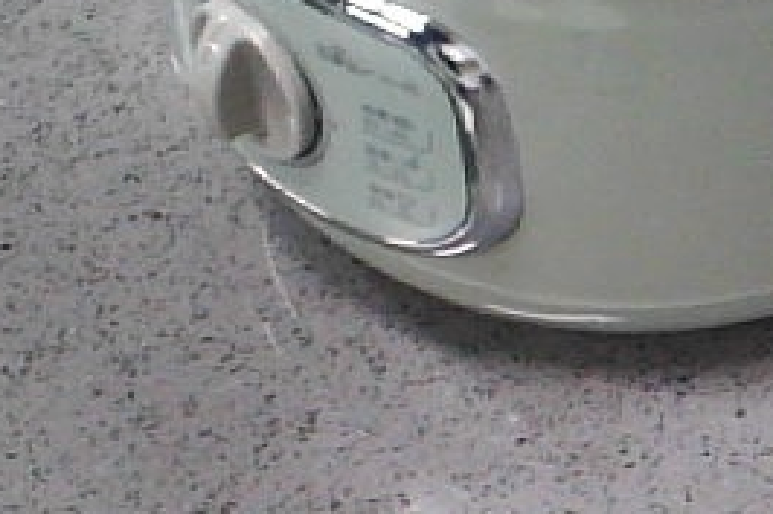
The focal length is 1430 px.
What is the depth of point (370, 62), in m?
0.295
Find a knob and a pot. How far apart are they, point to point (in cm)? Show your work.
Knob: pixel (251, 91), depth ≈ 32.5 cm
Pot: pixel (562, 123), depth ≈ 29.8 cm
Offset across the image ≈ 7.2 cm
Depth offset = 32.5 - 29.8 = 2.7 cm
Total distance = √(offset across the image² + depth offset²) = √(7.2² + 2.7²) = 7.7 cm
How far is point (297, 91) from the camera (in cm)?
31.1
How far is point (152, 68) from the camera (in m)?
0.452
